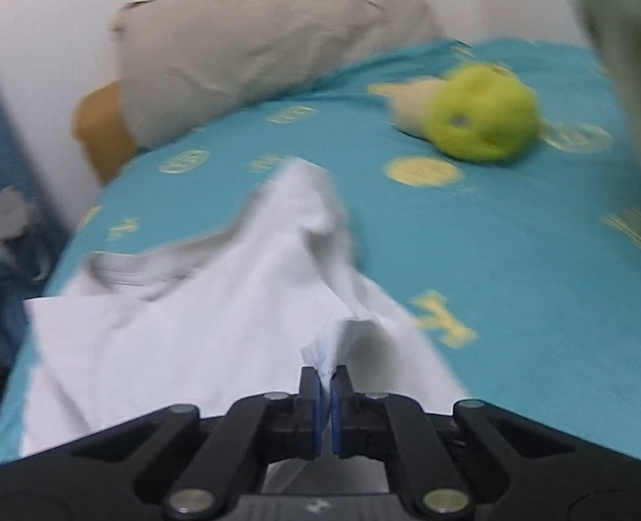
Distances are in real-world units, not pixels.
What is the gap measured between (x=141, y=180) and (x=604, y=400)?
27.80 inches

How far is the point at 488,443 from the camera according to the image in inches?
2.75

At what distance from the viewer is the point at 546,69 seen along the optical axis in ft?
1.98

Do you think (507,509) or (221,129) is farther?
(221,129)

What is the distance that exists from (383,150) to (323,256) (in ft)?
0.90

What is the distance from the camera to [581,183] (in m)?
0.35

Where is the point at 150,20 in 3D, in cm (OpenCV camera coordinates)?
(-36.0, -50.9, 77.1)

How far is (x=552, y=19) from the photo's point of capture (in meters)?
0.81

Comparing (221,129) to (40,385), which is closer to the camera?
(40,385)

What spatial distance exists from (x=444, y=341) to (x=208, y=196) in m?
0.38

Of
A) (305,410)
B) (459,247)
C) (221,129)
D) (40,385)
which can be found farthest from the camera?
(221,129)

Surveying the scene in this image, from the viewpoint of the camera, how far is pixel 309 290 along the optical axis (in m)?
0.22

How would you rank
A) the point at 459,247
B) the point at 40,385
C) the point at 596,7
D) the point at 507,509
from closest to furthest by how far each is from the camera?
the point at 507,509 < the point at 596,7 < the point at 40,385 < the point at 459,247

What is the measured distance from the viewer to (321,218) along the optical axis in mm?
266

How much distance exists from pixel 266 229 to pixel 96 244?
0.37m

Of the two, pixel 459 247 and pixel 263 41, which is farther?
pixel 263 41

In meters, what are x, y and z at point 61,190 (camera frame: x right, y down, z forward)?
(-0.686, -0.189, 1.001)

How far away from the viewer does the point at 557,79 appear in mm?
558

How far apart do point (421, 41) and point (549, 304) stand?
2.421ft

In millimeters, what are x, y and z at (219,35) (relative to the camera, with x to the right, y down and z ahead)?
(-200, -446, 764)

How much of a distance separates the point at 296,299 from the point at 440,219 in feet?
0.56

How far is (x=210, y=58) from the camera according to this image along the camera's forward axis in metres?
0.77

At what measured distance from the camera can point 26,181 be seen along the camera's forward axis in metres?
0.92
